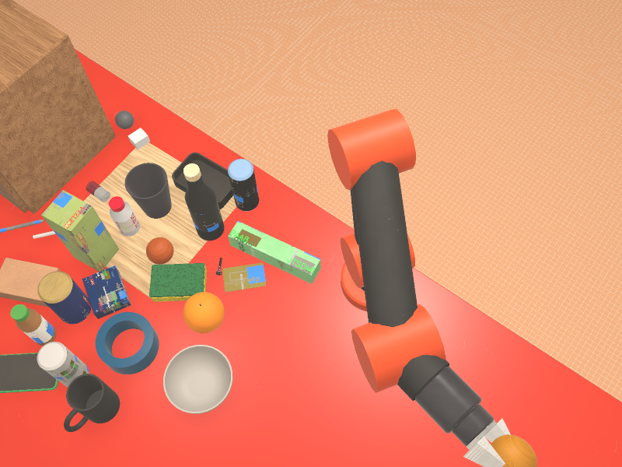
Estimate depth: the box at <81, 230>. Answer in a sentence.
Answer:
It's about 1.27 m away.
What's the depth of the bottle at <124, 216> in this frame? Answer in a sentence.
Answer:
Its depth is about 1.37 m.
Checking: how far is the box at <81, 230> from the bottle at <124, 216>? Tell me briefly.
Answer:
Somewhere around 0.12 m.
